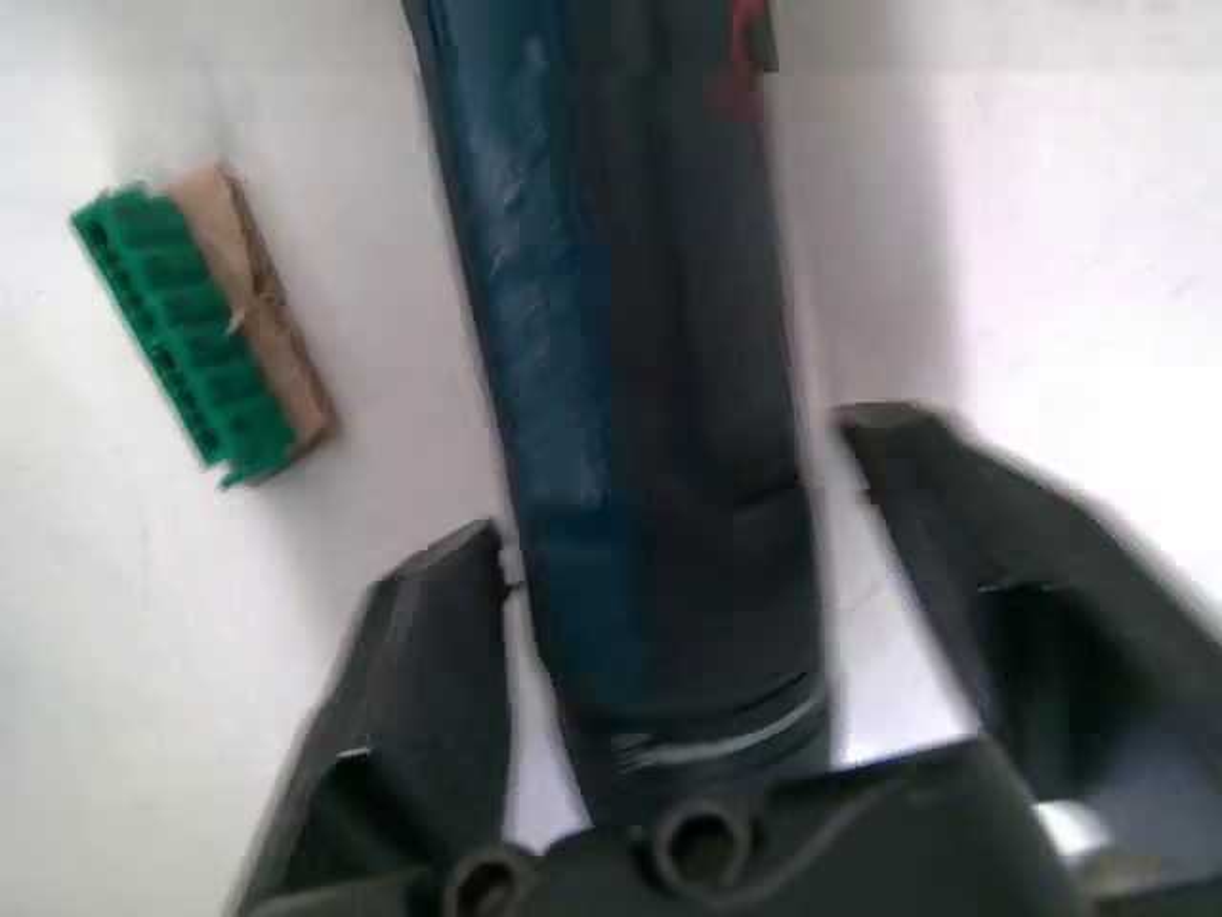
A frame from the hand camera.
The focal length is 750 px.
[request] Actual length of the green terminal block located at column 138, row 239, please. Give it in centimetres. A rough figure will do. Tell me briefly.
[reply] around 5 cm
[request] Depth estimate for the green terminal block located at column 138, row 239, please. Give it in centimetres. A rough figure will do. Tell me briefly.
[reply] Depth: 11 cm.
